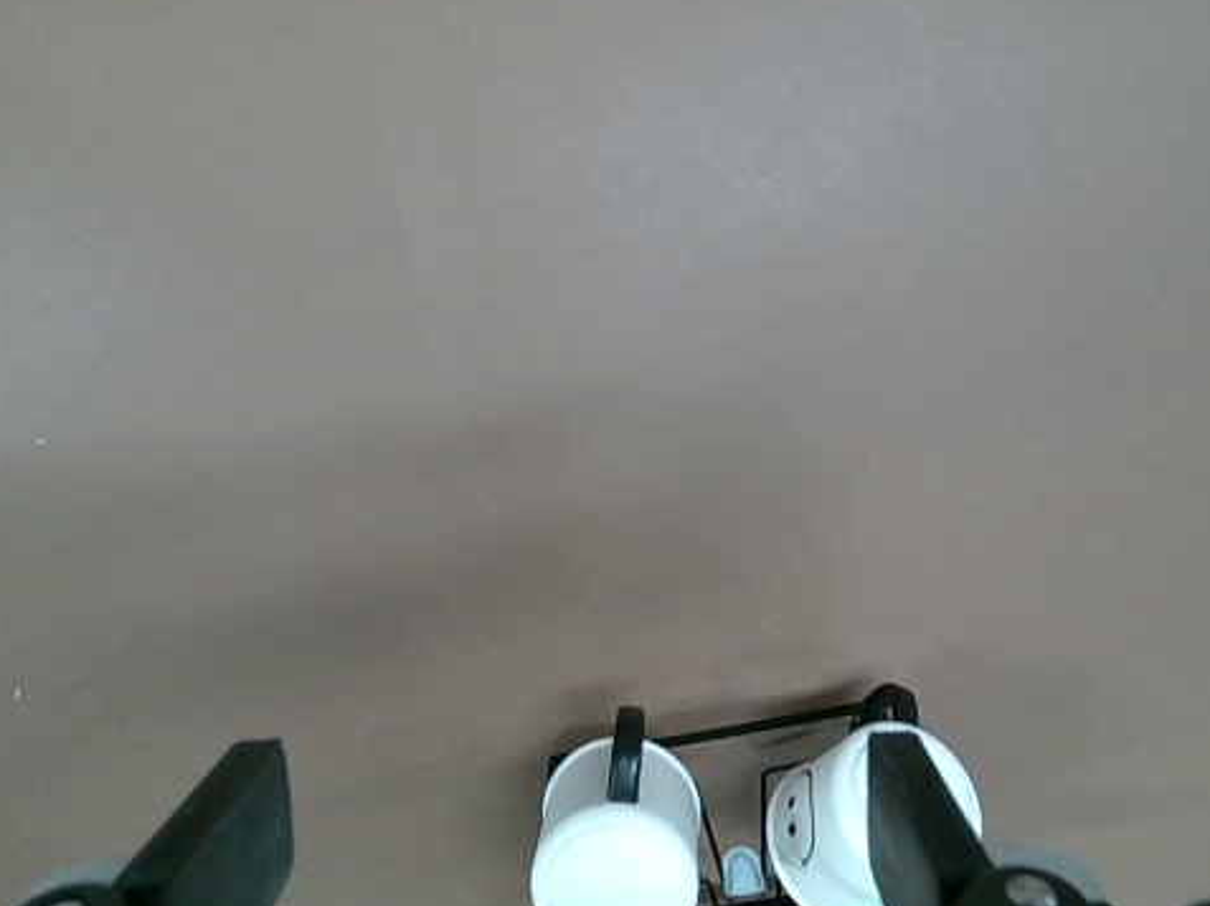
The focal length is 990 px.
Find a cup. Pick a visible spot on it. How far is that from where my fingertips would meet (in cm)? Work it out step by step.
Where the fingertips would meet: at (581, 752), depth ~ 16.4 cm
Cup: at (615, 866), depth ~ 50.4 cm
Forward = object depth - fingertip depth = 50.4 - 16.4 = 34.0 cm
Right of the fingertips ~ -0.5 cm
Down from the fingertips ~ 18.4 cm
Total distance = sqrt(forward**2 + right**2 + down**2) = sqrt(34.0**2 + (-0.5)**2 + 18.4**2) = 38.7 cm
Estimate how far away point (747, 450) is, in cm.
61.6
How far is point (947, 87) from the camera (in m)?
0.587
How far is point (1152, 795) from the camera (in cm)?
64.5
